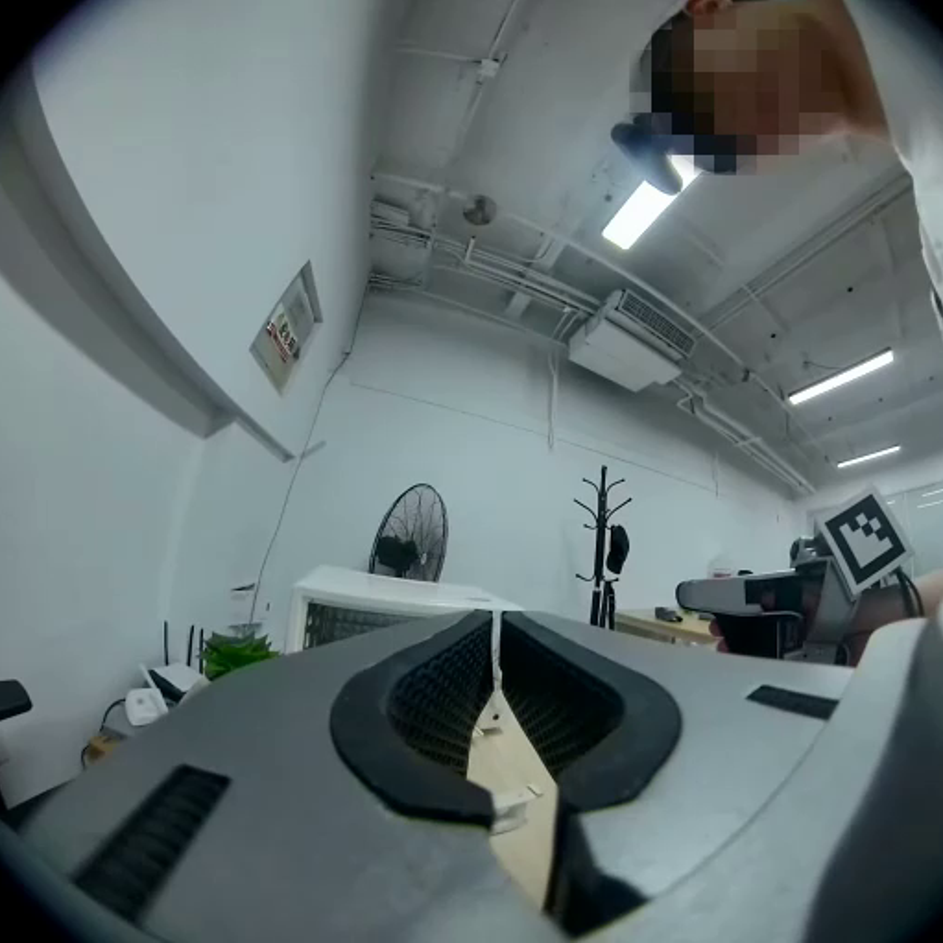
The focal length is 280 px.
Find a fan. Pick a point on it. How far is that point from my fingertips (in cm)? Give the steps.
Where the fingertips would meet: at (517, 594), depth ≈ 11.0 cm
Fan: at (412, 534), depth ≈ 144.5 cm
Forward = object depth − fingertip depth = 144.5 − 11.0 = 133.5 cm
Right of the fingertips ≈ -47.0 cm
Down from the fingertips ≈ 31.1 cm
Straight-line distance = √(forward² + right² + down²) = √(133.5² + (-47.0)² + 31.1²) = 144.9 cm
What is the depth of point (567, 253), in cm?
190.3
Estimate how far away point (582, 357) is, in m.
2.36
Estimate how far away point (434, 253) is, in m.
1.80
